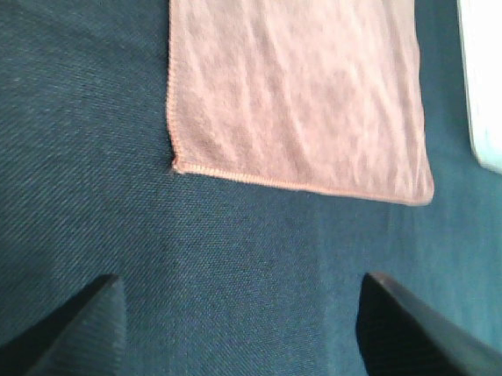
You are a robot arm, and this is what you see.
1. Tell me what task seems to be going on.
Probably picking up or folding a cloth.
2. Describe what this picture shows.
A pinkish-beige piece of fabric lies on a dark blue-grey woven surface, with two dark gripper tips at the bottom and part of a white object at the upper right.
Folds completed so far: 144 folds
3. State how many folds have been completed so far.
144 folds have been completed so far.
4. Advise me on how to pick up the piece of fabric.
Pinch it gently by an edge or corner.
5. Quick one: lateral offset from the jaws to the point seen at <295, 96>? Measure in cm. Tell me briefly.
4.2 centimeters right, roughly.
